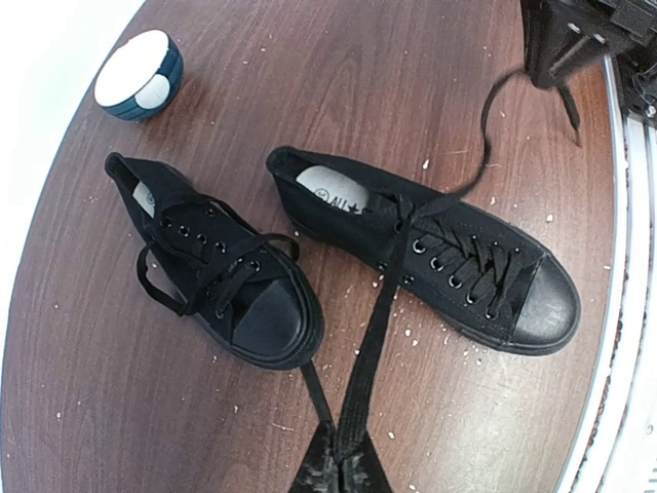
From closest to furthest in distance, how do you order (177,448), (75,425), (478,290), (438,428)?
(478,290) < (438,428) < (177,448) < (75,425)

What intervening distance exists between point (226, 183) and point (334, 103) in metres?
0.13

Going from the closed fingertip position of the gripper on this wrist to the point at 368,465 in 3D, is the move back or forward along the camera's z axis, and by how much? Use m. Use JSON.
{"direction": "back", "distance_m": 0.024}

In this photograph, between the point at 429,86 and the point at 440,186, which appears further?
the point at 429,86

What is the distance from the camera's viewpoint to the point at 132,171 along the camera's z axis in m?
0.26

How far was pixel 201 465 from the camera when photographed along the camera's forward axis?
0.868 feet

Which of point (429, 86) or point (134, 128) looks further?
point (134, 128)

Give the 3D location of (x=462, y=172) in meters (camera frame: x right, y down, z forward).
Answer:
(0.106, -0.072, 0.275)

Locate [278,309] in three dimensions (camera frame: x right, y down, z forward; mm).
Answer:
(-40, 36, 233)

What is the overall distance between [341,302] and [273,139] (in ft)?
0.55

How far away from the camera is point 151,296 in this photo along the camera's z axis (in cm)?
28.7

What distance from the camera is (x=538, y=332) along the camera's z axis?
206 millimetres

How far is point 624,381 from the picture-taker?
0.700 ft

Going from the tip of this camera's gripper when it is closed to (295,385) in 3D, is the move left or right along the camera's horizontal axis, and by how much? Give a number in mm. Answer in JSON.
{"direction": "left", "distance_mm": 36}

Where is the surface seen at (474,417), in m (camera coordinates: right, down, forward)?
(0.107, 0.125, 0.236)

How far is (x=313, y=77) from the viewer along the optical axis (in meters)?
0.32

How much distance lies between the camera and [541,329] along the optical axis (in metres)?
0.20

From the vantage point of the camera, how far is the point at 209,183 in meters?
0.32

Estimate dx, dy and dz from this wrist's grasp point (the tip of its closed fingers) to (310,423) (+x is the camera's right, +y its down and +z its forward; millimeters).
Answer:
(-23, 82, 165)

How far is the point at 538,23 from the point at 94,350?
48.5 cm

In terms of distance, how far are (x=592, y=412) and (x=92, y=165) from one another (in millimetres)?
605

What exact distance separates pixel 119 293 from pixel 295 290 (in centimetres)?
21.4

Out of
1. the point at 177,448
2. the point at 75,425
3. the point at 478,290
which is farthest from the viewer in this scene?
the point at 75,425

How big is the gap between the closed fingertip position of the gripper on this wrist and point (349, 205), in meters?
0.17

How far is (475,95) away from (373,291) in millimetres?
209

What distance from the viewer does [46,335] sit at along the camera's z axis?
1.079 ft
